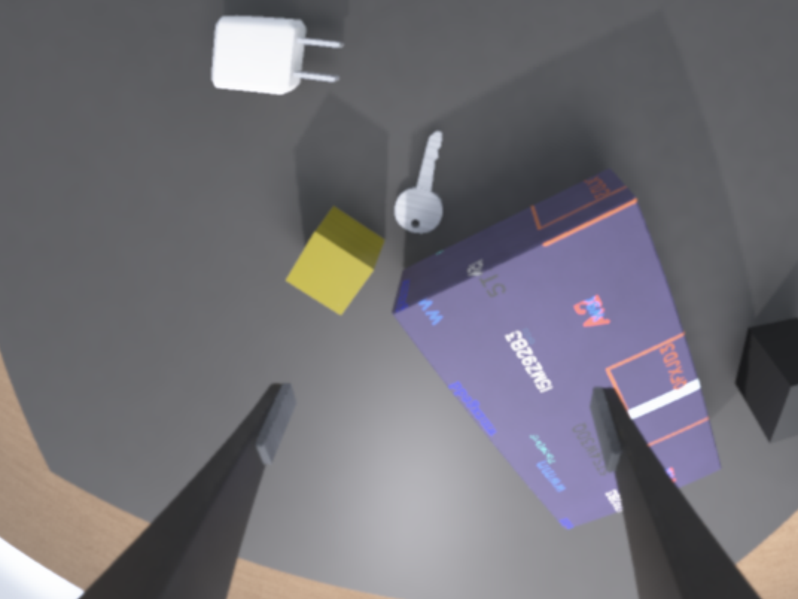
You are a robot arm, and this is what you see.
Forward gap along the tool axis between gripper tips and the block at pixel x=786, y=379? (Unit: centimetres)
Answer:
5.4 centimetres
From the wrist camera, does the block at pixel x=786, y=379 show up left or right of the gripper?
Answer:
right
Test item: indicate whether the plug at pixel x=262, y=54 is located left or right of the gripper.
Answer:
left
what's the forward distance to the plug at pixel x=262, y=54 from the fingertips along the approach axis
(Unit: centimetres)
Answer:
7.6 centimetres
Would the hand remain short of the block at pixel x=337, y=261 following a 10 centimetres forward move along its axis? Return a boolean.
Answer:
false
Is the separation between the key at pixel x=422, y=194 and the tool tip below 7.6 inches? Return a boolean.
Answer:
true
